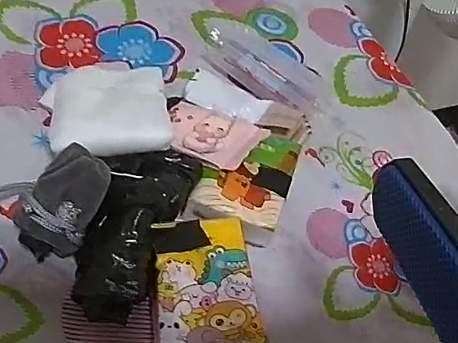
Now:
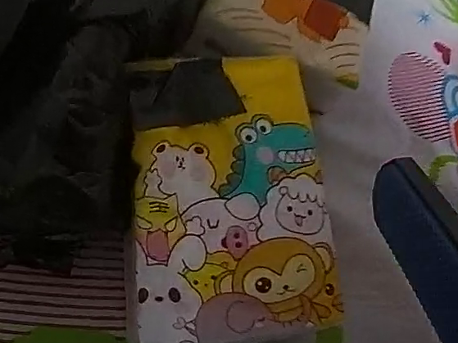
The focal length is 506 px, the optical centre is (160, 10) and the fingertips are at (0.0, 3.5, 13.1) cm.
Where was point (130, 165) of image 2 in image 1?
[154, 270]
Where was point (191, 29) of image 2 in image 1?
[184, 207]
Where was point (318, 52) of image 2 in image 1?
[252, 214]
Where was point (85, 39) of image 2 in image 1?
[132, 213]
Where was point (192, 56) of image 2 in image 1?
[184, 219]
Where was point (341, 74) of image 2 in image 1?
[265, 225]
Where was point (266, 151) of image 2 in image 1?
[221, 262]
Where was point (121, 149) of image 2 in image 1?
[150, 263]
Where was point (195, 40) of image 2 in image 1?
[186, 212]
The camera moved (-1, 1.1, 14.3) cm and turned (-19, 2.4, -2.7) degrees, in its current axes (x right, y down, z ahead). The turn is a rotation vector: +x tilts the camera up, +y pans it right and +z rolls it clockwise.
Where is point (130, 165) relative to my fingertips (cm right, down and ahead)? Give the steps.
Same point in image 1: (154, 270)
Lens distortion: too large to triangulate
Depth ≈ 11.7 cm
Right of the camera = (x - centre x) * depth / focal length = (130 - 160) * 11.7 / 506 = -0.7 cm
Down from the camera = (y - centre y) * depth / focal length = (165 - 10) * 11.7 / 506 = 3.6 cm
From the fingertips = (right, down, depth) - fingertips = (-0.7, 3.6, 11.7) - (0.0, 3.5, 13.1) = (-0.7, 0.1, -1.4) cm
Would closing now pinch that exact spot? yes
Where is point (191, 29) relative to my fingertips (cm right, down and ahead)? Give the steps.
Same point in image 1: (184, 207)
Lens distortion: noticeable, but triangulation still works here
Without the rotation = (184, 207) rotated by (19, -2.4, 2.7) degrees = (157, 30)
Shift in x = 157 - 191 = -34 px
Pixels from centre = 157 - 160 = -3 px
Depth = (focal length * move right - pixels from centre * move ahead) / shift = (506 * (-1) - (-3) * 14.3) / (-34) = (-506 - (-42.9)) / (-34) = -463.1 / (-34) = 13.6 cm
Right of the camera = (x - centre x) * depth / focal length = (191 - 160) * 13.6 / 506 = 0.8 cm
Down from the camera = (y - centre y) * depth / focal length = (29 - 10) * 13.6 / 506 = 0.5 cm
From the fingertips = (right, down, depth) - fingertips = (0.8, 0.5, 13.6) - (0.0, 3.5, 13.1) = (0.8, -3.0, 0.5) cm
Would closing now pinch that exact spot? no
